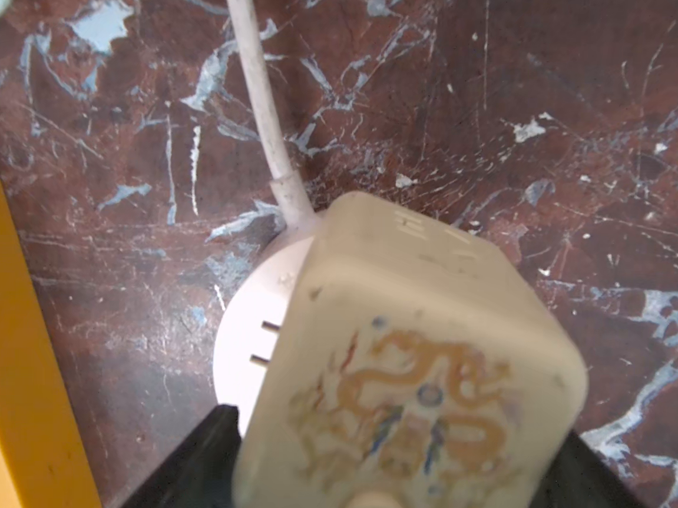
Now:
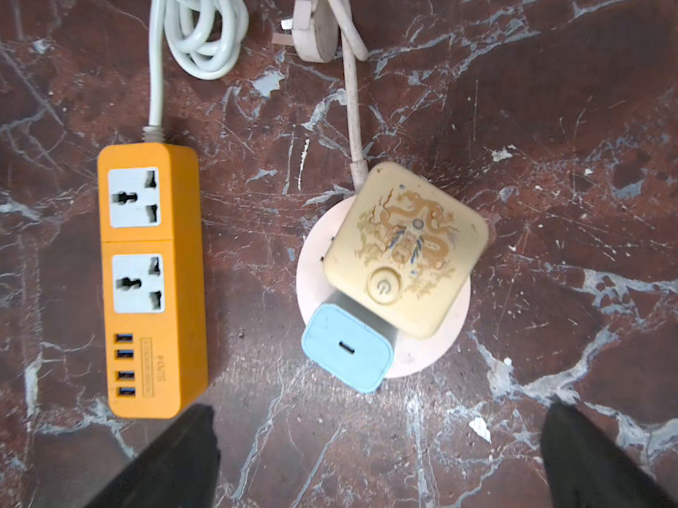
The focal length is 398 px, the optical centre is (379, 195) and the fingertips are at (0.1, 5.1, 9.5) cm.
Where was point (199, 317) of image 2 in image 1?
[61, 431]
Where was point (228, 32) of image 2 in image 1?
out of view
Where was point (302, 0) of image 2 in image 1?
out of view
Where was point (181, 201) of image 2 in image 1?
out of view
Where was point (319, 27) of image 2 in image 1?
out of view
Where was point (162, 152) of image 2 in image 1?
out of view
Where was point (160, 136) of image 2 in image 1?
out of view
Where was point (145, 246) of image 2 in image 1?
out of view
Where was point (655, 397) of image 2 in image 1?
out of view
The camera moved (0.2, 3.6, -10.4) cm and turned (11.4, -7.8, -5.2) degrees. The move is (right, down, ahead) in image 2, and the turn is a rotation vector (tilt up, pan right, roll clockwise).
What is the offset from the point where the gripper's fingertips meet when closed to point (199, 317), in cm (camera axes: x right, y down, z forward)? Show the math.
Match in image 1: (61, 431)
Lens distortion: small
Without the rotation = (61, 431) rotated by (-11.4, 7.8, 5.2) degrees = (83, 490)
Parallax in y = 490 - 317 = 173 px
Pixels from centre = 490 - 195 = 295 px
Depth = (focal length * move down - pixels from centre * move ahead) / parallax = (398 * 3.6 - 295 * (-10.4)) / 173 = (1432.8 - (-3068)) / 173 = 4500.8 / 173 = 26.0 cm
Right of the camera ~ -11.7 cm
Down from the camera ~ 7.5 cm
From the fingertips = (right, down, depth) - fingertips = (-11.7, 7.5, 26.0) - (0.1, 5.1, 9.5) = (-11.8, 2.4, 16.5) cm
Between the fingers? no
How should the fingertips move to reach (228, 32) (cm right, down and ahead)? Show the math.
Match in image 1: out of view, so can't triangulate
Depth ~ 22.6 cm
Right of the camera ~ -8.6 cm
Down from the camera ~ -8.6 cm
From the fingertips = (right, down, depth) - fingertips = (-8.6, -8.6, 22.6) - (0.1, 5.1, 9.5) = (-8.7, -13.7, 13.1) cm
Between the fingers? no
